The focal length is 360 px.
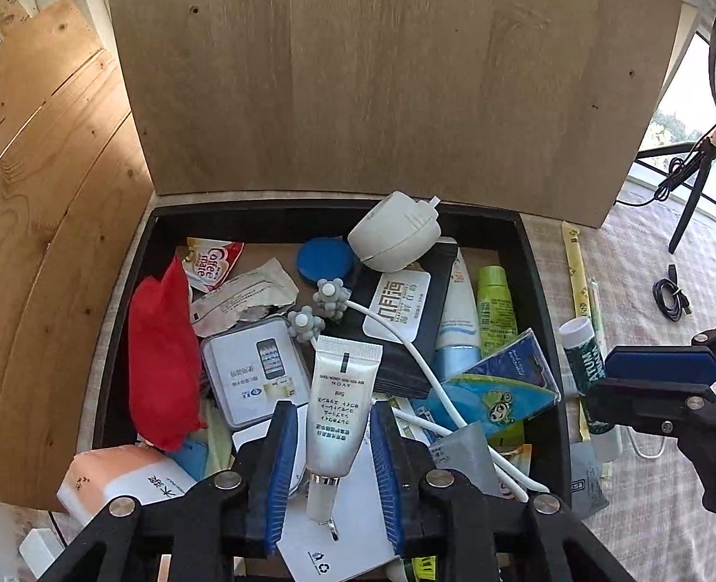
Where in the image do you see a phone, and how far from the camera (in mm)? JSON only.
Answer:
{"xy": [254, 372], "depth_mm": 231}

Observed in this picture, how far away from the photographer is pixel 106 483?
5.25 inches

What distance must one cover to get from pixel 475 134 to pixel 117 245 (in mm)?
377

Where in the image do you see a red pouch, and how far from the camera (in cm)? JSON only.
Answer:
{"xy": [164, 366], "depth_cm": 18.1}

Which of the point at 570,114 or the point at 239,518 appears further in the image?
the point at 570,114

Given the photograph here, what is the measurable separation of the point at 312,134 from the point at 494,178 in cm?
19.2

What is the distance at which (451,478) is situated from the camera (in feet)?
0.246

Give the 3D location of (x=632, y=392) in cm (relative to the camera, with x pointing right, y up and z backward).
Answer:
(10.0, -3.4, -9.6)

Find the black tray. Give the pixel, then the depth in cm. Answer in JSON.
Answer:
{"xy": [117, 361], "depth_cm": 22.3}

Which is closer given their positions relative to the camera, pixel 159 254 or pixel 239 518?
pixel 239 518

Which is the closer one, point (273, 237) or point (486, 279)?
point (486, 279)

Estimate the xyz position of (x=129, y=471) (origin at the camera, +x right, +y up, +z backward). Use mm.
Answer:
(-131, -102, -154)

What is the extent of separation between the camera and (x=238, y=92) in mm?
278

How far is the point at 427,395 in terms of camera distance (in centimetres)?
22.5

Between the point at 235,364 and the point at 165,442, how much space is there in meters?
0.073

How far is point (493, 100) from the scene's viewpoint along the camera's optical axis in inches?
11.04

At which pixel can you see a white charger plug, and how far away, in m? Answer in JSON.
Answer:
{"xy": [395, 236], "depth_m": 0.250}

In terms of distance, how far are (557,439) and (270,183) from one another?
35.7cm

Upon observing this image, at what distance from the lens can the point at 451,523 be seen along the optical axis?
6.2cm

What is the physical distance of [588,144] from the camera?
29.8cm

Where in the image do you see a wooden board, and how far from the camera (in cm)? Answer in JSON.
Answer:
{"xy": [386, 60], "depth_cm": 26.0}

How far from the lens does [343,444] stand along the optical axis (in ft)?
0.376

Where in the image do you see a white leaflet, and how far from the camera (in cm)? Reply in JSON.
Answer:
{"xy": [340, 548], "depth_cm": 17.9}
